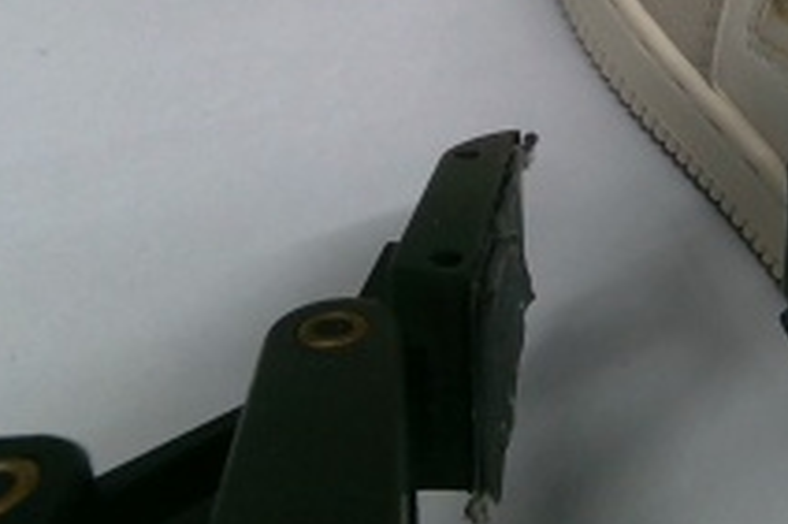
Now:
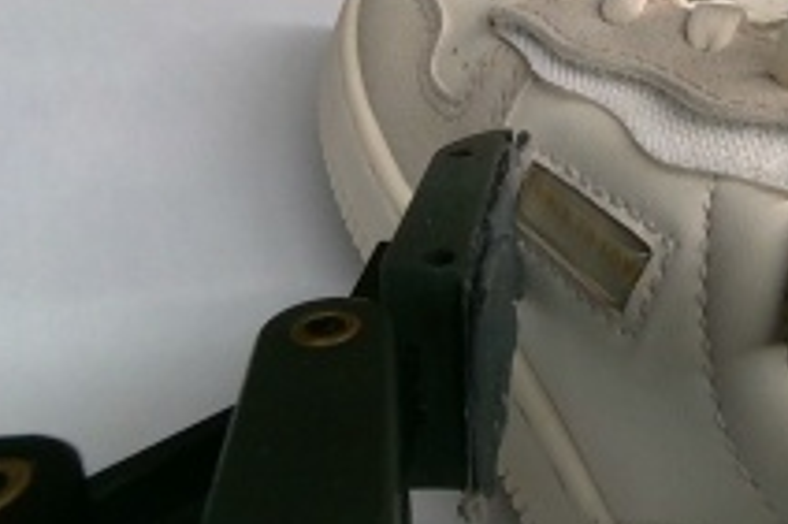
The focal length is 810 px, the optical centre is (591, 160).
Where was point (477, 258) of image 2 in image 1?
on the gripper
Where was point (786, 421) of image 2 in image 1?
moved
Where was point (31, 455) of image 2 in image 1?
on the gripper
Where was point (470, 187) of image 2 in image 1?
on the gripper
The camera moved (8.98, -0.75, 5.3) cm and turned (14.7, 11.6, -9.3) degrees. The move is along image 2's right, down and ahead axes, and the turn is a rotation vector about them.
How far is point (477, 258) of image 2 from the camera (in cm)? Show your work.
Match in image 1: it moves with the camera, so can't triangulate
Estimated depth ≈ 7.9 cm
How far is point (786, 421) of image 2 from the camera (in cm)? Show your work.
Match in image 1: it moved, so can't triangulate
Estimated depth ≈ 8.4 cm
